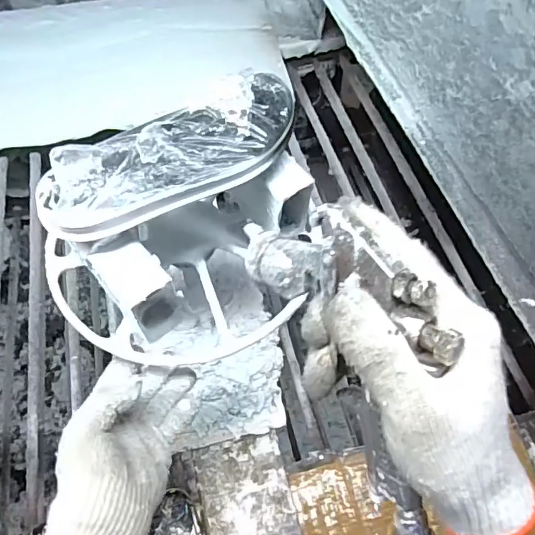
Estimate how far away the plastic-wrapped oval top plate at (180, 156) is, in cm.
39.4
